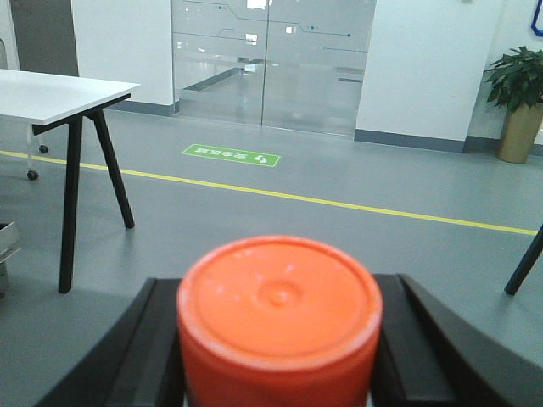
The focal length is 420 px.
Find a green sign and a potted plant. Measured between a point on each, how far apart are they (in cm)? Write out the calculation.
Green sign: pixel (221, 153), depth ≈ 335.2 cm
Potted plant: pixel (515, 78), depth ≈ 341.1 cm
Offset in the image plane ≈ 245.6 cm
Depth offset = 341.1 - 335.2 = 5.9 cm
Total distance = sqrt(offset in the image plane^2 + depth offset^2) = sqrt(245.6^2 + 5.9^2) = 245.7 cm
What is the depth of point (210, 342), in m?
0.08
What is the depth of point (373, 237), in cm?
223.8
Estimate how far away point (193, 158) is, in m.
3.20
